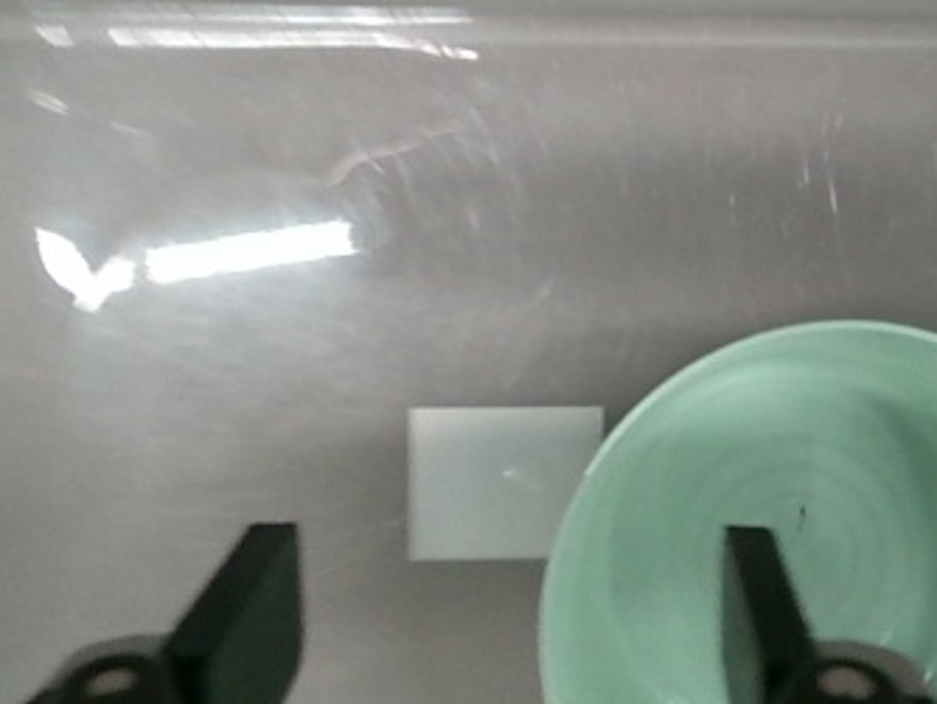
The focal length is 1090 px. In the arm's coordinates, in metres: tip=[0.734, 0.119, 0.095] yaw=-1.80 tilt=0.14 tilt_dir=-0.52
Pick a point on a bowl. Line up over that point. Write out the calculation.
Bowl: at (904, 506)
Going straight down, the gripper lands at: (517, 489)
Gap right in the picture ≈ 0.093 m
Gap up in the picture ≈ -0.007 m
Picture right, in the arm's axes = (cos(yaw), sin(yaw)) = (cos(-1.80), sin(-1.80)) = (-0.227, -0.974)
Picture up, in the arm's axes = (-sin(yaw), cos(yaw)) = (0.974, -0.227)
Move = gap right × picture right + gap up × picture up = 0.093 × (-0.227, -0.974) + (-0.007) × (0.974, -0.227) = (-0.028, -0.089) m
New position = tip + move = (0.734, 0.119) + (-0.028, -0.089) = (0.706, 0.030) m
Length of the move = √((-0.028)² + (-0.089)²) = 0.093 m
Already lined up (within 0.02 m)? 0.093 ≥ 0.02, so no
